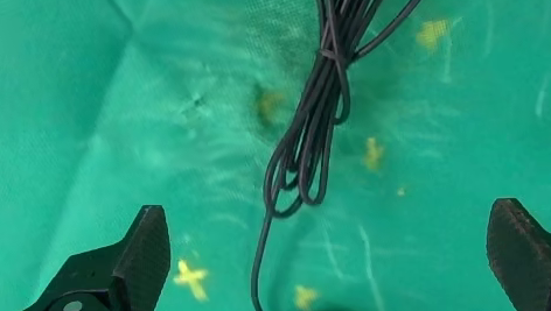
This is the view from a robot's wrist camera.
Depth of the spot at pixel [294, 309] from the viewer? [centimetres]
22.6

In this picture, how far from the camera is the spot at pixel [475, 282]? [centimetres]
24.8

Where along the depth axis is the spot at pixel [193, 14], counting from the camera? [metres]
0.178

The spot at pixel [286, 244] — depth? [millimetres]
215

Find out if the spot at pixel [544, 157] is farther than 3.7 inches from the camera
yes

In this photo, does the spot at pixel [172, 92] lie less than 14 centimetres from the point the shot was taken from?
no

